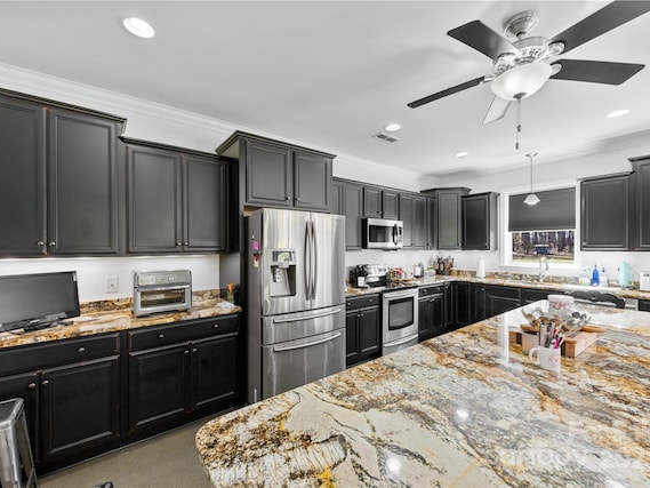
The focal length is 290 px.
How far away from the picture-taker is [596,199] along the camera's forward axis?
12.6 feet

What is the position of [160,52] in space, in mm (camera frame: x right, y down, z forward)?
(-1163, -1355, 2048)

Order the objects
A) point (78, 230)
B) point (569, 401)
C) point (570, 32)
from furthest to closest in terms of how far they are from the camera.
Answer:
1. point (78, 230)
2. point (570, 32)
3. point (569, 401)

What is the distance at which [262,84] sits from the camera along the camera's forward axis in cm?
246

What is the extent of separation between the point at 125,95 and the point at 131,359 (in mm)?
2280

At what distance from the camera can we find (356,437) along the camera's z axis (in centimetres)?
83

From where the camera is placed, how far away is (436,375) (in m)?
1.25

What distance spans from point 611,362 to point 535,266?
12.9ft

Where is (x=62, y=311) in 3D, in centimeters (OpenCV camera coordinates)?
(-196, 50, 216)

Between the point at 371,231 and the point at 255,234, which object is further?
the point at 371,231

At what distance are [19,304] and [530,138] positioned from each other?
5.34 metres

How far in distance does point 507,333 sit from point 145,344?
2.51m

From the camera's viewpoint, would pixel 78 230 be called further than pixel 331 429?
Yes

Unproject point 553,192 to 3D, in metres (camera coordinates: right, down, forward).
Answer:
(3.59, -0.81, 4.65)

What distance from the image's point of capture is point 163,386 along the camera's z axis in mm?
2279

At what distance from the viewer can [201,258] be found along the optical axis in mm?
3079

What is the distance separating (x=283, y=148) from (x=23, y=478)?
308 cm

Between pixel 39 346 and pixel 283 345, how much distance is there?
168cm

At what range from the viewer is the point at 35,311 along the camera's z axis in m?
2.03

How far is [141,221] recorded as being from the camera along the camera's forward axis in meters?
2.51

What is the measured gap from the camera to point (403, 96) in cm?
265

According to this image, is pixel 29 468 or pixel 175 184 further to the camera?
pixel 175 184

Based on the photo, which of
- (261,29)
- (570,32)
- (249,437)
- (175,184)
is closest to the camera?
(249,437)
